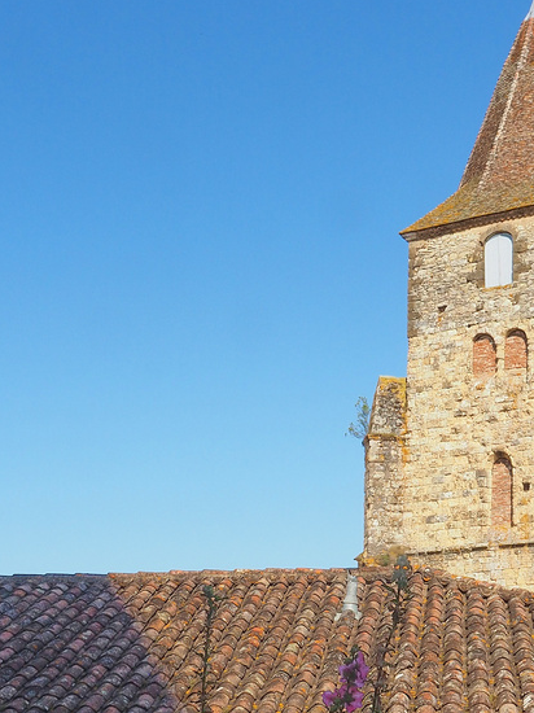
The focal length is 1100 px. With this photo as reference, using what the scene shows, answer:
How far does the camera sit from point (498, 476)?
25.8 metres

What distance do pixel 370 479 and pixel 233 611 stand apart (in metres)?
13.0

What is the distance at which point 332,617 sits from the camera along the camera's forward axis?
13.3m

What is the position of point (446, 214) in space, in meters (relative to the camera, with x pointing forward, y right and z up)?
(28.04, 4.53, 3.54)

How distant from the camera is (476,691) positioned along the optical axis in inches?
425

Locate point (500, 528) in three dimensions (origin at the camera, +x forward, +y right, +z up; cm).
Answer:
(2536, 549, -402)

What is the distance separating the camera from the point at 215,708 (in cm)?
1073

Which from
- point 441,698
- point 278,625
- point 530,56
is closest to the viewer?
point 441,698

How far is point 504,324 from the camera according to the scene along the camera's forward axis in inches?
1043

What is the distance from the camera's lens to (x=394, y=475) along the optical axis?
86.9 feet

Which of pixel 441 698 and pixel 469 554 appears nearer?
pixel 441 698

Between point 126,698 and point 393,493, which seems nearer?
point 126,698

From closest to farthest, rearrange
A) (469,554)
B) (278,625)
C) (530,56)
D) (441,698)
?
1. (441,698)
2. (278,625)
3. (469,554)
4. (530,56)

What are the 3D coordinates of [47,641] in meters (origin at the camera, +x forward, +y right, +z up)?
(12.88, -2.63, -3.40)

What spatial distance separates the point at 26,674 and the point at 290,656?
294 cm

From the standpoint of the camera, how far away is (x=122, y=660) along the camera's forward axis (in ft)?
40.0

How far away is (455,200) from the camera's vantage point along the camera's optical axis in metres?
28.6

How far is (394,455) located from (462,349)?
3.08m

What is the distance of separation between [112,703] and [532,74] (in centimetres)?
2329

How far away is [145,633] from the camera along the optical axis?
13.1 meters

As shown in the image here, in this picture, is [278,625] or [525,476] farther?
[525,476]

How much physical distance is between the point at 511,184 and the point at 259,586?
16247 mm

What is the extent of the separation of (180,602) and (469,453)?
13.3 m
